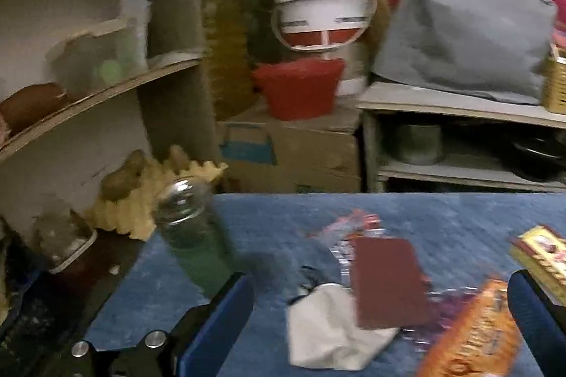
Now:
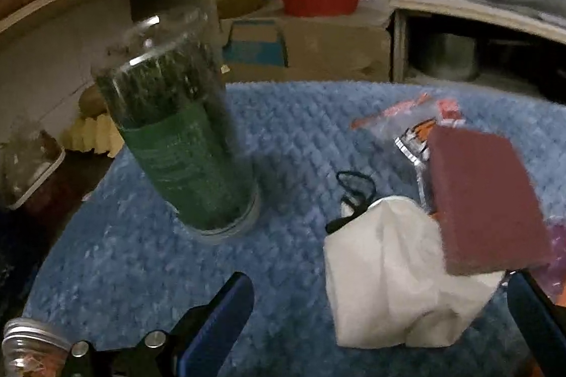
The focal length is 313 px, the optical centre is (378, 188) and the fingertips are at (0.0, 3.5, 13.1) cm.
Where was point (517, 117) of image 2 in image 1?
[436, 214]
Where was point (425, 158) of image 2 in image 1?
[350, 259]
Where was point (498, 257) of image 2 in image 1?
[389, 319]
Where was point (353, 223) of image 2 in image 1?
[305, 299]
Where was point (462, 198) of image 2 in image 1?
[366, 284]
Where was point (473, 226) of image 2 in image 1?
[373, 301]
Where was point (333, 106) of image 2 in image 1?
[301, 217]
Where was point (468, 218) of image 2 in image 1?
[370, 296]
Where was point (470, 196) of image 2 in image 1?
[371, 282]
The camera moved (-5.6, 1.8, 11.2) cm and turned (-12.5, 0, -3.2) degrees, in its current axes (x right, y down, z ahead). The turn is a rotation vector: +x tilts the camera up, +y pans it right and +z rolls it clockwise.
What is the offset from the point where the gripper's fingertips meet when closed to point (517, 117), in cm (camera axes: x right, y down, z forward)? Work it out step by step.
Match in image 1: (436, 214)
Lens distortion: too large to triangulate
Estimated depth ≈ 26.7 cm
Right of the camera ≈ 13.0 cm
Down from the camera ≈ -6.7 cm
Offset = (right, down, depth) - fingertips = (13.0, -6.7, 26.7) - (0.0, 3.5, 13.1) = (13.0, -10.2, 13.6) cm
Is that point where the fingertips would close? no
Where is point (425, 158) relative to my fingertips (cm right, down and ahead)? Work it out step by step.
Match in image 1: (350, 259)
Lens distortion: small
Corrected for the turn = (350, 259) rotated by (12.5, 0, 3.2) degrees = (349, 188)
Disparity in x = 349 - 425 = -76 px
Pixels from centre = 349 - 378 = -29 px
Depth = (focal length × move right - pixels from centre × move ahead) / disparity = (313 × (-5.6) - (-29) × 11.2) / (-76) = (-1752.8 - (-324.8)) / (-76) = -1428 / (-76) = 18.8 cm
Right of the camera = (x - centre x) × depth / focal length = (425 - 378) × 18.8 / 313 = 2.8 cm
Down from the camera = (y - centre y) × depth / focal length = (158 - 188) × 18.8 / 313 = -1.8 cm
Offset = (right, down, depth) - fingertips = (2.8, -1.8, 18.8) - (0.0, 3.5, 13.1) = (2.8, -5.3, 5.7) cm
Is that point where the fingertips would close? no
